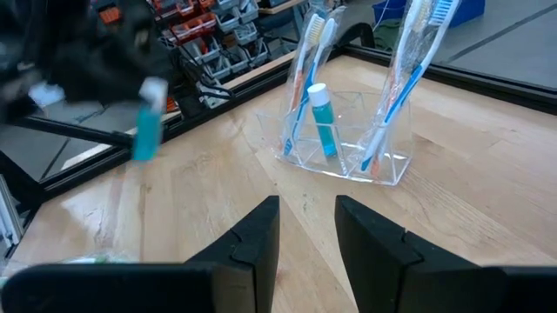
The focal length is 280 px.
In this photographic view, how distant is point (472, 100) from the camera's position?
0.376 metres

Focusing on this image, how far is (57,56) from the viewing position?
23.7cm

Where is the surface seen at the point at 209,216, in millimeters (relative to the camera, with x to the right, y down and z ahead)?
(-93, 76, 368)

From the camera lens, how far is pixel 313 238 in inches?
11.30

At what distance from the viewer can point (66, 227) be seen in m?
0.463

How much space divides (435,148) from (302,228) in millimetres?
183

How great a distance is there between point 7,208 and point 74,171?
12.9 cm

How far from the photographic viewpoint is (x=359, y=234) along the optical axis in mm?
81

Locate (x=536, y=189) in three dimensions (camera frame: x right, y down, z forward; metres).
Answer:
(0.229, 0.028, 0.249)

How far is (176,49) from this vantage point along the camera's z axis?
533 millimetres

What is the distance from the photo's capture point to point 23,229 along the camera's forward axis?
50.4 centimetres

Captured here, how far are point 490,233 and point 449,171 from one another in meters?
0.080

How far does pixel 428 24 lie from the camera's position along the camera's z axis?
0.806 ft

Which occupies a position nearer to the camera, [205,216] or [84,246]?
[205,216]

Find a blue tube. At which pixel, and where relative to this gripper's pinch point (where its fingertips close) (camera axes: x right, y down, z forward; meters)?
(322, 117), offset (0.038, -0.065, 0.218)

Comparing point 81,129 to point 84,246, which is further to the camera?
point 81,129

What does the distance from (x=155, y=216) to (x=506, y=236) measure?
0.407m
